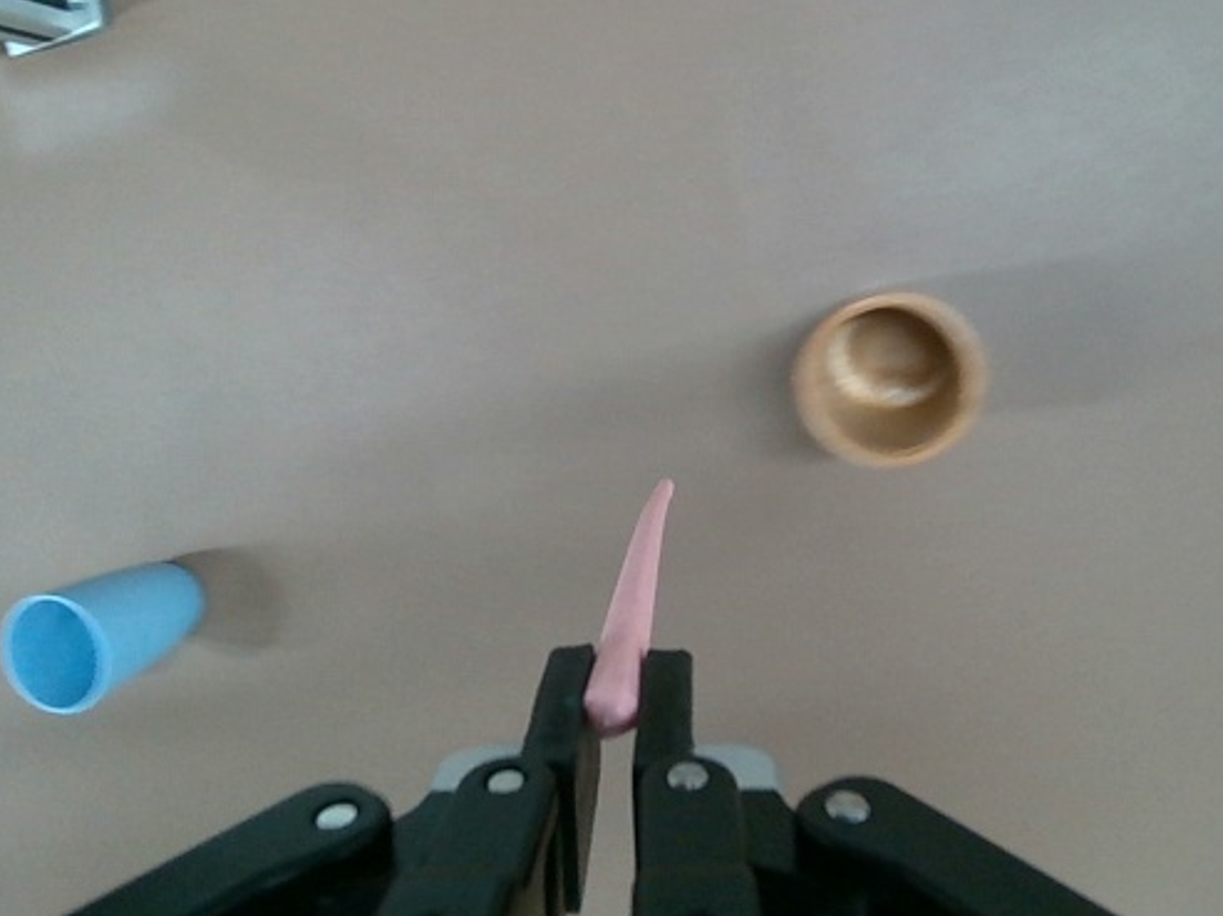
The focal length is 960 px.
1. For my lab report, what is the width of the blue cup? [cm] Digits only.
7.0
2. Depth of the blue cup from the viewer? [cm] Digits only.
65.5
